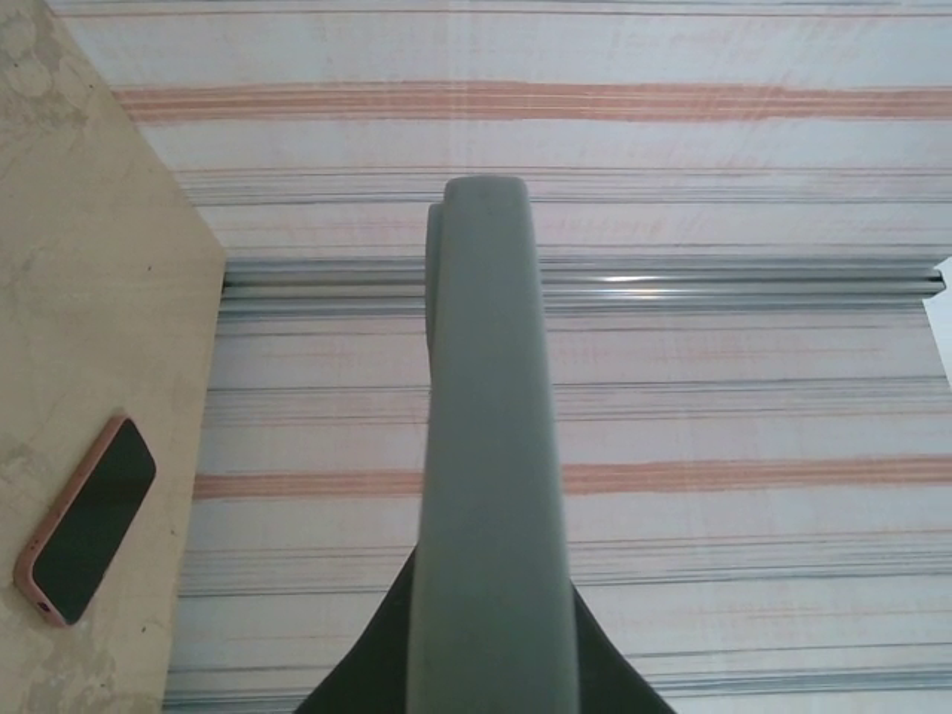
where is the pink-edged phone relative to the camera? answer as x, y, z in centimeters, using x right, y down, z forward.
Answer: -27.8, 14.3, 39.2
